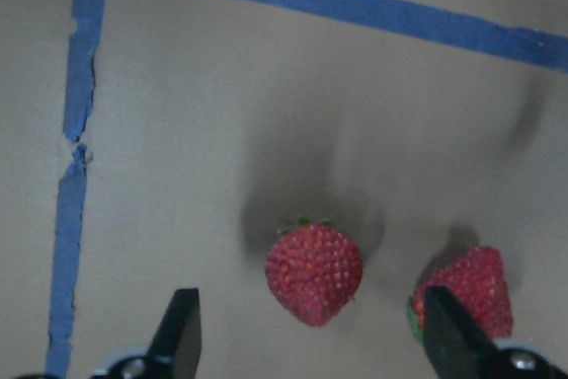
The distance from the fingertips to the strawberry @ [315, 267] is one inch.
